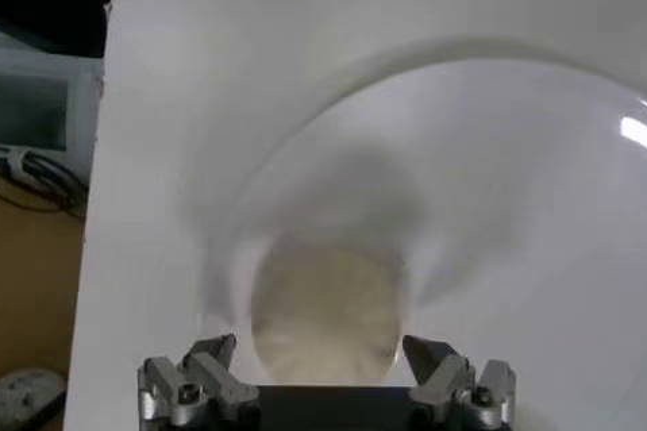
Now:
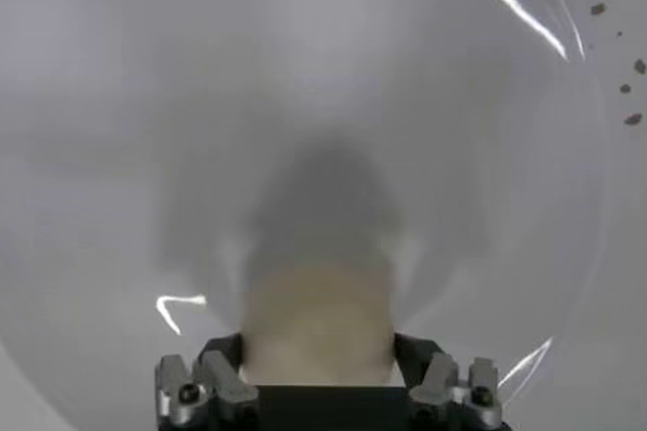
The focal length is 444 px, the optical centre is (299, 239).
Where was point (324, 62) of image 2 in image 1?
[521, 246]
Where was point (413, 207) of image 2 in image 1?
[591, 385]
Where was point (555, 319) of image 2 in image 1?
out of view
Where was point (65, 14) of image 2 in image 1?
[306, 192]
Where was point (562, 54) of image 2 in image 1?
out of view
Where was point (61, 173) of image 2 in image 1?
[278, 321]
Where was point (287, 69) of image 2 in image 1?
[485, 248]
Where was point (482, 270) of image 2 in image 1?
out of view
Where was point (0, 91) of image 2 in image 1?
[245, 252]
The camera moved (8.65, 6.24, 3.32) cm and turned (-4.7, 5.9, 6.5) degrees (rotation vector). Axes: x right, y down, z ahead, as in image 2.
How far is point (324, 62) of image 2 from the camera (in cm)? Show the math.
In image 1: (521, 246)
Lens distortion: small
Corrected for the turn = (521, 246) rotated by (4.7, -5.9, -6.5) degrees = (465, 188)
Disparity in x = 465 - 324 = 141 px
Pixels from centre = 465 - 299 = 166 px
Depth = (focal length * move right - pixels from centre * move ahead) / disparity = (444 * 8.65 - 166 * 3.32) / 141 = (3840.6 - 551.12) / 141 = 3289.48 / 141 = 23.3 cm
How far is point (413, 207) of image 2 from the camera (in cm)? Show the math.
In image 1: (591, 385)
Lens distortion: small
Corrected for the turn = (591, 385) rotated by (4.7, -5.9, -6.5) degrees = (536, 310)
Disparity in x = 536 - 413 = 123 px
Pixels from centre = 536 - 299 = 237 px
Depth = (focal length * move right - pixels from centre * move ahead) / disparity = (444 * 8.65 - 237 * 3.32) / 123 = (3840.6 - 786.84) / 123 = 3053.76 / 123 = 24.8 cm
